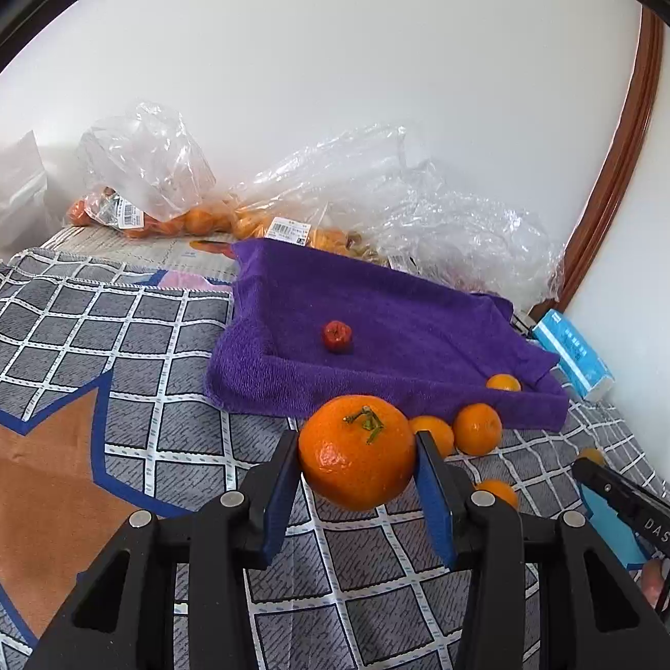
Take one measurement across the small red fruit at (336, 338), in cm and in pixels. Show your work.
Real size ≈ 2.6 cm
Opposite edges: (336, 320), (336, 352)
Size in the image = 352 - 320 = 32 px
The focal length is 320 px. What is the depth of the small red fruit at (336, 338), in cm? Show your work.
Distance from the camera = focal length · real size / size in the image = 320 · 2.6 / 32 = 26.0 cm
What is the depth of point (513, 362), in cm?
36.5
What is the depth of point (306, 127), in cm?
38.0
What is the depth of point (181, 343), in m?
0.197
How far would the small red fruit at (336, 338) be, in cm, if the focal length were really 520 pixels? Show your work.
Distance from the camera = focal length · real size / size in the image = 520 · 2.6 / 32 = 42.2 cm
